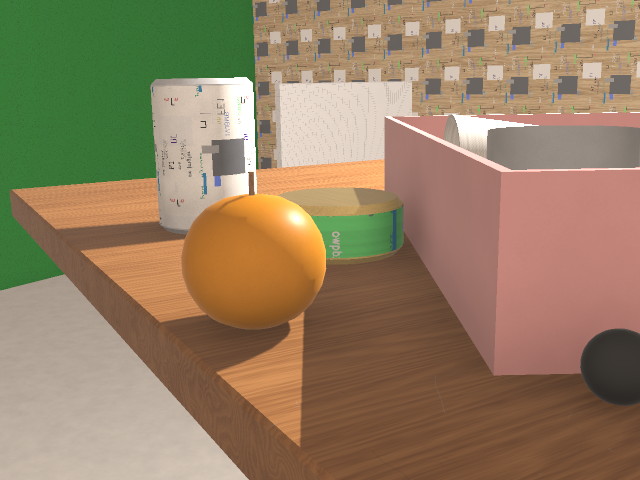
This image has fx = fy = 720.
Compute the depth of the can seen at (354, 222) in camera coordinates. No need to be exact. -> Somewhere near 42 cm.
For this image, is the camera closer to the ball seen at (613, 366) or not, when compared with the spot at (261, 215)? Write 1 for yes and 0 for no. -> 1
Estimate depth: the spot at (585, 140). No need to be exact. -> It's roughly 40 cm from the lens.
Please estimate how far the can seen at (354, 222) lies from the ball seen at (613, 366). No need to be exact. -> Just about 21 cm.
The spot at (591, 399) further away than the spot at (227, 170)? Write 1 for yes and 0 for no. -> 0
